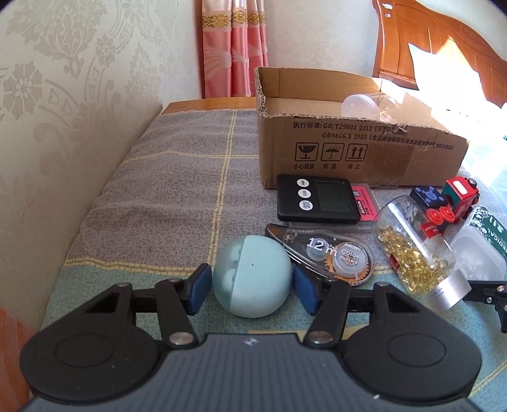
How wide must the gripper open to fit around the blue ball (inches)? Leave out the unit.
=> 1.9
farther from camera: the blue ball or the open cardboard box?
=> open cardboard box
